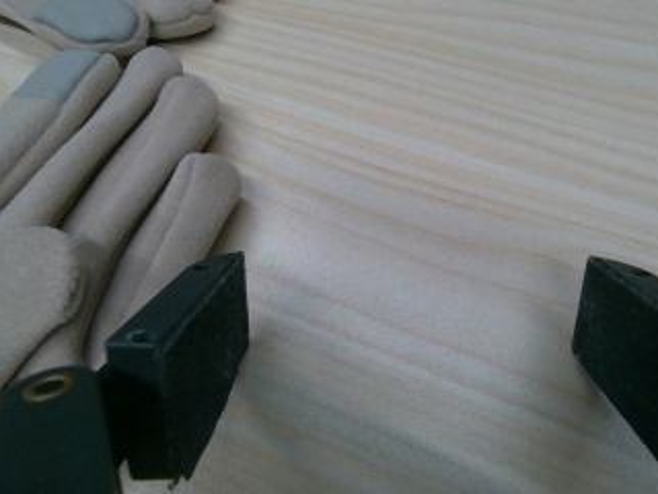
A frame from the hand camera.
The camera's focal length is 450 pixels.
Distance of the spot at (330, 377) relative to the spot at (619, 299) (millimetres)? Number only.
61
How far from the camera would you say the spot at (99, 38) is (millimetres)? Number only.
144
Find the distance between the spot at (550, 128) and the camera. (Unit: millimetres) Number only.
130
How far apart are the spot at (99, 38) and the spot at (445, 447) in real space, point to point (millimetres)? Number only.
152
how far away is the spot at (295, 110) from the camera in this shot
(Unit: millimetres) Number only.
142
